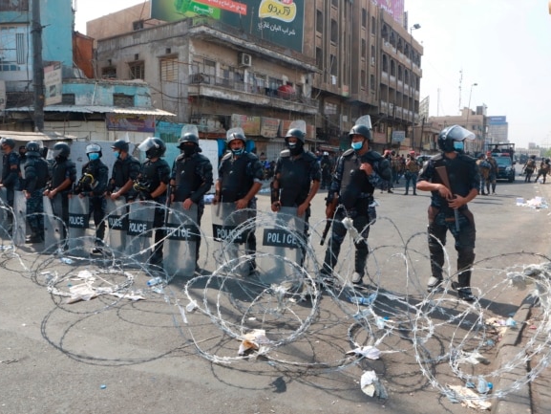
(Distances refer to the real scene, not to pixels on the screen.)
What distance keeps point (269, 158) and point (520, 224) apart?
61.4ft

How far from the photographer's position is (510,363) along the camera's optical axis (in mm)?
3261

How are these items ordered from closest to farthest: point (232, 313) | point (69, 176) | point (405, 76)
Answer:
point (232, 313) < point (69, 176) < point (405, 76)

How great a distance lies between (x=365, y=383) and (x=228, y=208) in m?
3.33

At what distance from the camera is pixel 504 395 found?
292cm

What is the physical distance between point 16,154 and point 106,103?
10.5 meters

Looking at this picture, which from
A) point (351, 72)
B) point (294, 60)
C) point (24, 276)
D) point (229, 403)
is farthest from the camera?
point (351, 72)

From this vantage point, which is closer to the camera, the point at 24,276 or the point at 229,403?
the point at 229,403

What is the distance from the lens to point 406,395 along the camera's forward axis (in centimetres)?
322

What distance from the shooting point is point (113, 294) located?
5.27m

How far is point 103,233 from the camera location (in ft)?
25.4

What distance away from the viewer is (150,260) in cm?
684

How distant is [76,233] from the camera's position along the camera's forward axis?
7.43 meters

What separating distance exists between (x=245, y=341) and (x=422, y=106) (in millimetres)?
68659

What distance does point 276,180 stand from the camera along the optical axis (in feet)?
19.3

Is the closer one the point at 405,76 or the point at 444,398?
the point at 444,398

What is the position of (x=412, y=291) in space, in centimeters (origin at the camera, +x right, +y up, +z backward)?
(169, -104, -578)

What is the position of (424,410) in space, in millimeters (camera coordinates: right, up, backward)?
(963, -1316, -3022)

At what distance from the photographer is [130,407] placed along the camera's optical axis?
2.97m

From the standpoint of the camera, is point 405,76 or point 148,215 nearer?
point 148,215

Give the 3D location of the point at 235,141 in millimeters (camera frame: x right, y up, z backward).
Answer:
(-527, 852, -6081)

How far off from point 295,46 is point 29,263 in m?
28.1

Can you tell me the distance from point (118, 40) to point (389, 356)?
1017 inches
